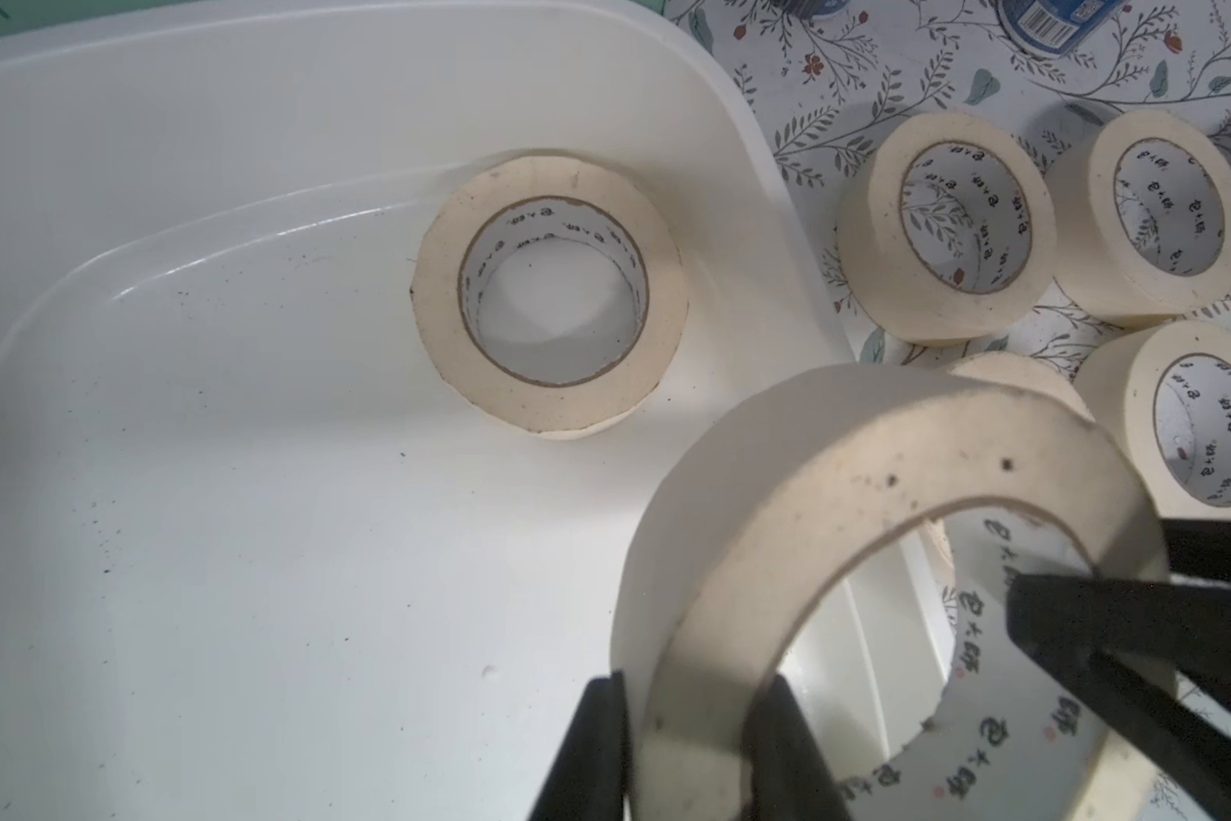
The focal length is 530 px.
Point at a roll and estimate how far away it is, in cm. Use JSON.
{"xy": [944, 213], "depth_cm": 31.7}
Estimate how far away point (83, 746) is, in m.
0.203
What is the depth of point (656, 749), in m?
0.072
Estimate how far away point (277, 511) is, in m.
0.226
